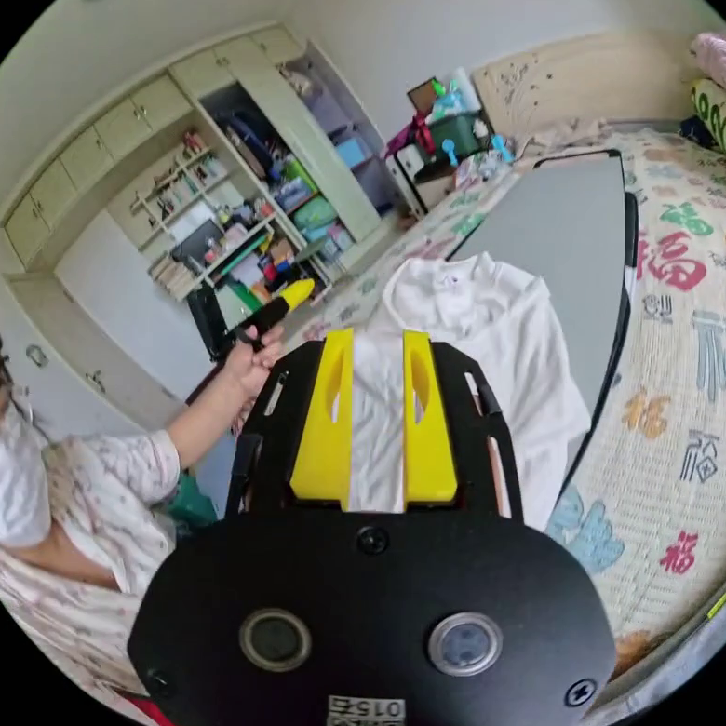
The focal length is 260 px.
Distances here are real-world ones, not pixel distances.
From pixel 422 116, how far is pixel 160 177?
472.7cm

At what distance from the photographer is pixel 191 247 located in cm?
384.9

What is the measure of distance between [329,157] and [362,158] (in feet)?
2.511

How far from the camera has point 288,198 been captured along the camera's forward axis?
400.3 cm

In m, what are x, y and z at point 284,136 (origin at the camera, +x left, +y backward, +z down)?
(1.401, -3.346, -3.841)

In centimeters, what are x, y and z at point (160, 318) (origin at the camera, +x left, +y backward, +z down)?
(392.4, -416.3, -77.0)

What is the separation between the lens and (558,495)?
42.1 cm

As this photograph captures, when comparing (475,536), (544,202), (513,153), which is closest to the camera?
(475,536)

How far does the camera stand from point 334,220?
4.589 m

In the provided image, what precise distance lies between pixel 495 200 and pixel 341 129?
4.388 m

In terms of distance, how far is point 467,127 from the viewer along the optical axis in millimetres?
2367

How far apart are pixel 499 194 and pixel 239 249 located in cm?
426.2

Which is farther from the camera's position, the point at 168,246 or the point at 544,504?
the point at 168,246

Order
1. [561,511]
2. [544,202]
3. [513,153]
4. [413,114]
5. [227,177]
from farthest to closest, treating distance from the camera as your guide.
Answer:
[227,177] → [413,114] → [513,153] → [544,202] → [561,511]

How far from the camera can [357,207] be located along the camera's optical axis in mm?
4522

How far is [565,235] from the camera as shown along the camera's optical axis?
0.854 m

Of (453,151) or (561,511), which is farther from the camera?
(453,151)

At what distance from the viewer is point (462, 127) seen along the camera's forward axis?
2346mm

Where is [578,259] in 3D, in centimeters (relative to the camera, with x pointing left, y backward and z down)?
(-80.7, -73.1, -37.1)

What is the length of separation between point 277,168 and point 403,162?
2.235 meters

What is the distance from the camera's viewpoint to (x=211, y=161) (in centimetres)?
357.2

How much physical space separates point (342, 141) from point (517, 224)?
15.839ft
